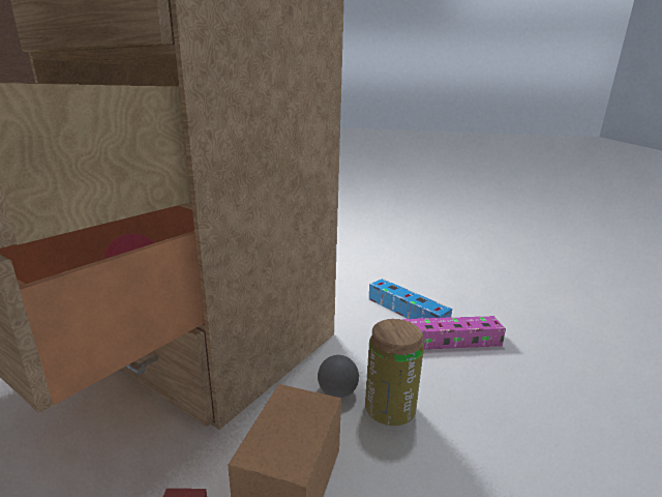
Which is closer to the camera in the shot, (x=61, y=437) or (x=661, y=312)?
(x=61, y=437)

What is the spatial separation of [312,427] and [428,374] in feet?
0.948

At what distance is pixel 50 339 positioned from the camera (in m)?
0.358

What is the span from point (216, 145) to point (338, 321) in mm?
481

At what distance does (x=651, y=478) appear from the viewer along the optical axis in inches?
19.76

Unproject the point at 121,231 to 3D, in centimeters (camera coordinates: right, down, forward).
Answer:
(-35.6, -2.9, 69.0)

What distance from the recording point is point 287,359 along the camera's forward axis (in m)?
0.662

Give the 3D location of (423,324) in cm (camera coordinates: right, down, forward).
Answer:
(17.1, 14.0, 75.0)

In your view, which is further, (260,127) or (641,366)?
(641,366)

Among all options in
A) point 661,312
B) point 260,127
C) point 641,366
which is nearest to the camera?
point 260,127

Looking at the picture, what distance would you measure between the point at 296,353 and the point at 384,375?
192 millimetres

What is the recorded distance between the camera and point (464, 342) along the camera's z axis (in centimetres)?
74.5

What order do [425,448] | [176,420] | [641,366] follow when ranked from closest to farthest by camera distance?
[425,448] < [176,420] < [641,366]

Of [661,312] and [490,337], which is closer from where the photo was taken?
[490,337]

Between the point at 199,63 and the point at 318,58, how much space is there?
20.5 cm

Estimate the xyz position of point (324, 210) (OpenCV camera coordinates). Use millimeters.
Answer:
(-11, -61, 656)

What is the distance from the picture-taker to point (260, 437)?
1.442ft

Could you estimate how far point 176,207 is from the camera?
645 millimetres

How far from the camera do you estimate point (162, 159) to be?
1.347 ft

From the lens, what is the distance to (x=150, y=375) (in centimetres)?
60.2

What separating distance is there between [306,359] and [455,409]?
0.254 meters

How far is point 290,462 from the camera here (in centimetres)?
41.1

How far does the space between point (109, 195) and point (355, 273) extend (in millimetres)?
727
